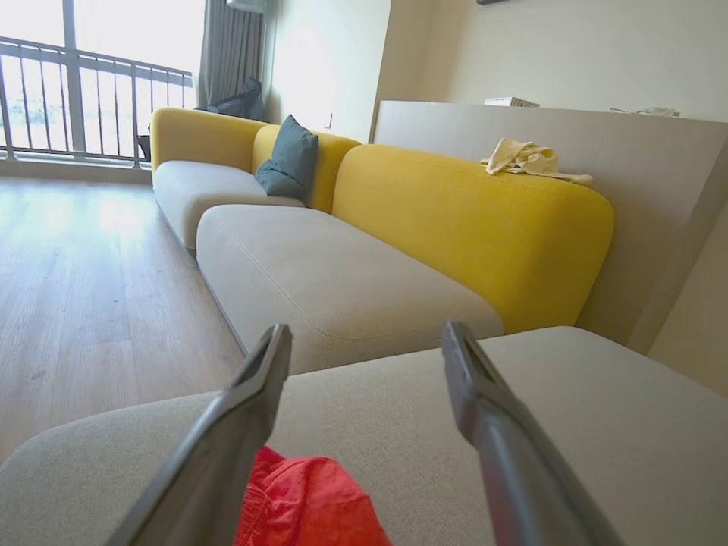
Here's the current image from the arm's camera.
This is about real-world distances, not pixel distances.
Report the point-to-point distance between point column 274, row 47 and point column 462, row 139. about 2.5 meters
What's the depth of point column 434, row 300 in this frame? about 0.9 meters
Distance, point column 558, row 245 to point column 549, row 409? about 0.5 meters
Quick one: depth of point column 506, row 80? about 1.7 meters
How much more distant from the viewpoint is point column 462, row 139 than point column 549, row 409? about 1.0 meters
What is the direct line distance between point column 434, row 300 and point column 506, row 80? about 1.3 meters
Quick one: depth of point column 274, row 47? about 3.2 meters
